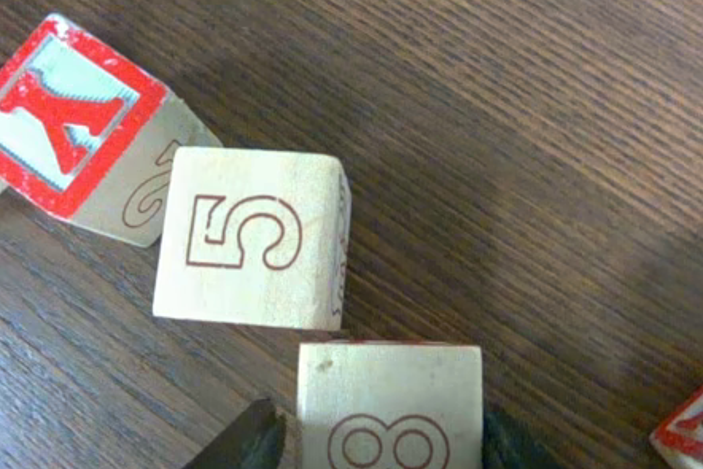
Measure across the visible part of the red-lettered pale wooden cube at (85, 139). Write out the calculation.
Actual size ≈ 3.0 cm
Edges: (41, 206), (136, 66)
Size in pixels = sqrt((136 - 41)^2 + (206 - 66)^2) = 169 px
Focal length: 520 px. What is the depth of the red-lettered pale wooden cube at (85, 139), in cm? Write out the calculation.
Distance = focal length * actual size / size in pixels = 520 * 3.0 / 169 = 9.2 cm
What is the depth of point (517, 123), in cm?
12.3
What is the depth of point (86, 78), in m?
0.095
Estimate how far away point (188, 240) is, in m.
0.089
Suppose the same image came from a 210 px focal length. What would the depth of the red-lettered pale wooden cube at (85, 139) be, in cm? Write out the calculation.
Distance = focal length * actual size / size in pixels = 210 * 3.0 / 169 = 3.7 cm
